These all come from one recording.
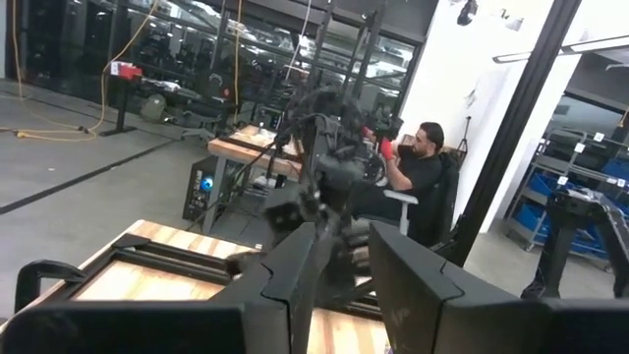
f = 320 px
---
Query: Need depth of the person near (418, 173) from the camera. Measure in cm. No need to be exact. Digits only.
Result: 228
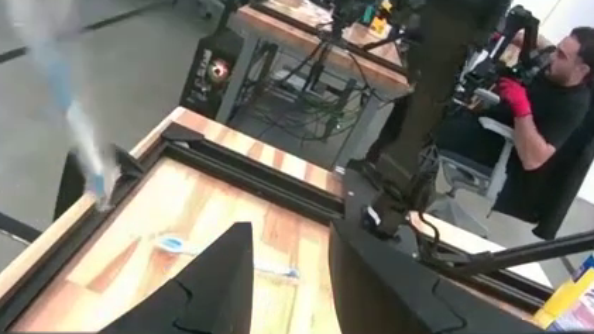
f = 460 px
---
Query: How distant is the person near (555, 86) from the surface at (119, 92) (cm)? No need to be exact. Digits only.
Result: 220
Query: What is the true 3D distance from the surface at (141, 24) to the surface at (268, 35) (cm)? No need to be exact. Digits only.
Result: 235
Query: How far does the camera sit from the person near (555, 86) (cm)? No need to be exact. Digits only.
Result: 197
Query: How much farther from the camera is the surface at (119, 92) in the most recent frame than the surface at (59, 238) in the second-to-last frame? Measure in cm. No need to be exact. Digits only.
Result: 60
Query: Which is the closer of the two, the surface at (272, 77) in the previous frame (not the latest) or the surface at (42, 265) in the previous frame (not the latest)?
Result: surface at (42, 265) in the previous frame (not the latest)
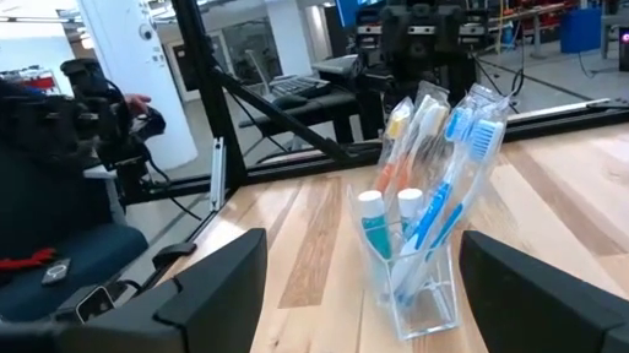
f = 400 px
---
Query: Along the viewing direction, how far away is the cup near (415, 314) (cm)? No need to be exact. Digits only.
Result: 35
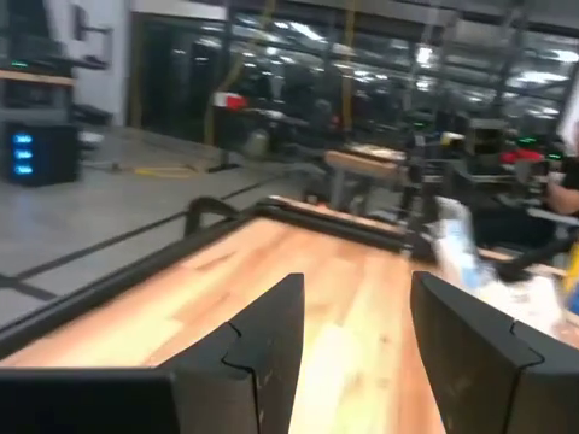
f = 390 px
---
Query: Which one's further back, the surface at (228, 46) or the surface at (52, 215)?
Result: surface at (228, 46)
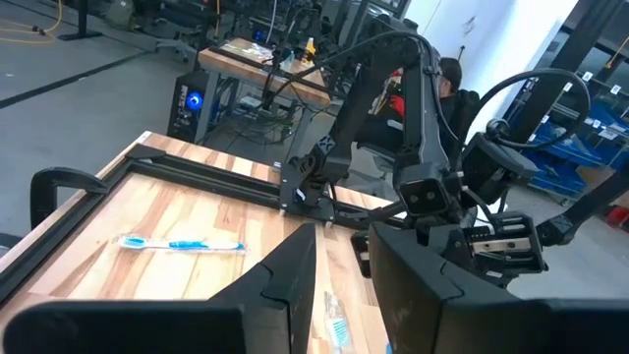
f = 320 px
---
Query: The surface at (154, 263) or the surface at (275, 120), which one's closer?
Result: surface at (154, 263)
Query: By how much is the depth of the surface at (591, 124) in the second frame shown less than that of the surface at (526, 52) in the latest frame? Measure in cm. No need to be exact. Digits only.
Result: 213
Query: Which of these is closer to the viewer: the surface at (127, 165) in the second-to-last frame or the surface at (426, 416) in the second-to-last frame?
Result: surface at (426, 416) in the second-to-last frame
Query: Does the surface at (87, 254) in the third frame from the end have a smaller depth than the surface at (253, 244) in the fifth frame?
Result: no
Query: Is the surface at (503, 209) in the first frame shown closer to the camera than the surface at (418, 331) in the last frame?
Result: no
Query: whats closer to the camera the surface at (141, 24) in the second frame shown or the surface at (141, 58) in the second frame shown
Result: surface at (141, 58) in the second frame shown
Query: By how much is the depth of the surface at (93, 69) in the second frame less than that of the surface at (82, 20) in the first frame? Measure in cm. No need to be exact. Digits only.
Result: 152
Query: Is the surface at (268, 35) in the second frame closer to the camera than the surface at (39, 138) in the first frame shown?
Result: yes
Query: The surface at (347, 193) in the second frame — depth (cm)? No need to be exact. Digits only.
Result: 79
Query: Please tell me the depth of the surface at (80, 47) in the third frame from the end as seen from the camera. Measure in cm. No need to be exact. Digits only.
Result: 499
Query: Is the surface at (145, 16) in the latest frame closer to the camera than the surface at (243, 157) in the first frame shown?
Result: no
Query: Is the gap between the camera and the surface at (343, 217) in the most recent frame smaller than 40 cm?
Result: no
